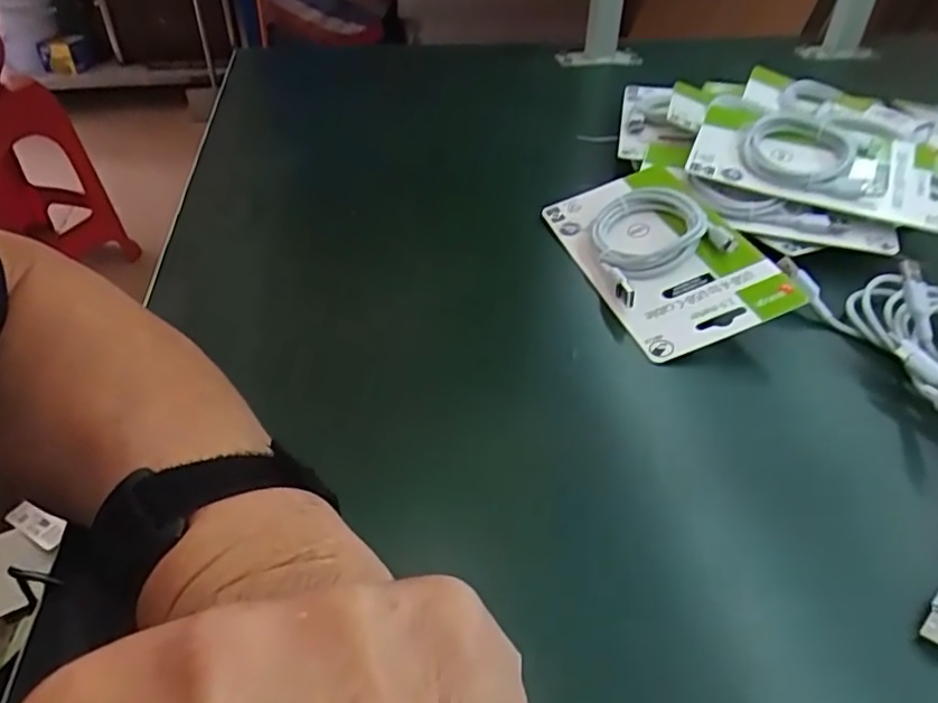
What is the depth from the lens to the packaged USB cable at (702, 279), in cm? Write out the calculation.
Edge pixels: (541, 213), (806, 303)
Actual size across the line of sight ≈ 18.3 cm
Apparent size = √((806 - 541)² + (303 - 213)²) = 280 px
Focal length ≈ 670 px
Depth = focal length × actual size / apparent size = 670 × 18.3 / 280 = 43.8 cm
